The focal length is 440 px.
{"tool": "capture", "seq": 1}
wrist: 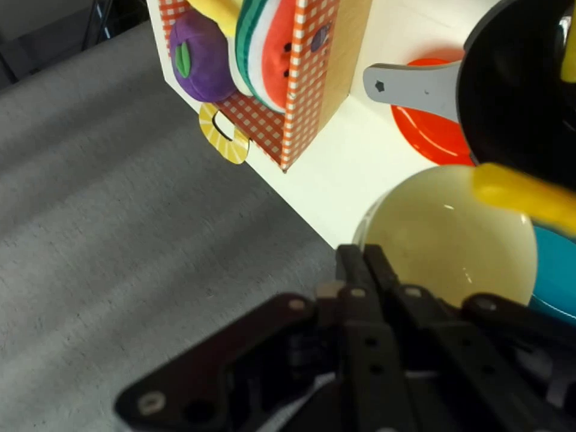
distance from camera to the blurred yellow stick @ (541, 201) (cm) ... 18
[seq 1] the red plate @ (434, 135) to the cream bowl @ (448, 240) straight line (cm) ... 20
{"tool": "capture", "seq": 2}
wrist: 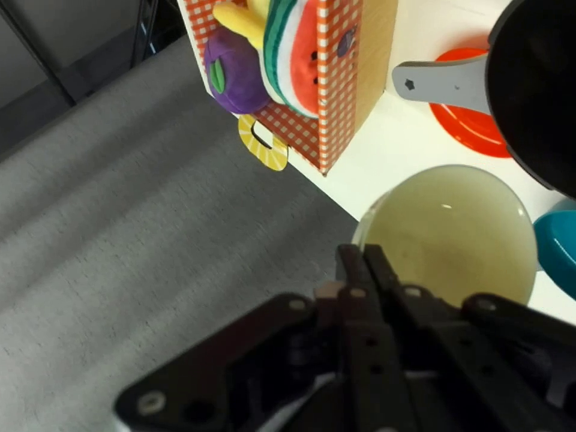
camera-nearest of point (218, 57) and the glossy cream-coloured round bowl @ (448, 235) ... glossy cream-coloured round bowl @ (448, 235)
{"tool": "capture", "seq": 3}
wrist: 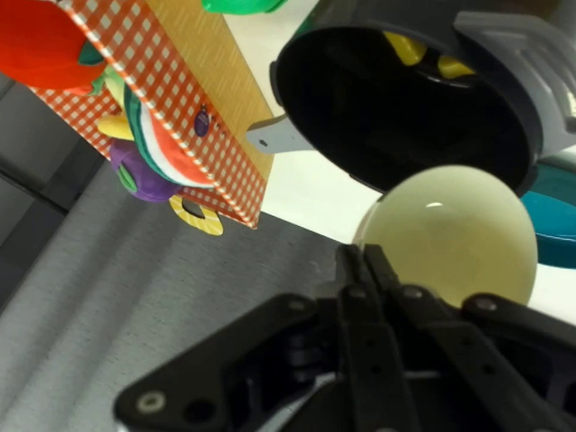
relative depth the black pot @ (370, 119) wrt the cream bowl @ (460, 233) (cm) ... 6
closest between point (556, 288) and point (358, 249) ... point (358, 249)
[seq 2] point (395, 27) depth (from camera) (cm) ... 36
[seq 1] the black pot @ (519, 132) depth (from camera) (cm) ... 25
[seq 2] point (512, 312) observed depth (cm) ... 12
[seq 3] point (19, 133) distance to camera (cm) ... 201
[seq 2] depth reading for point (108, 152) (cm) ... 129
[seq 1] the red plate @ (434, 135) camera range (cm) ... 36
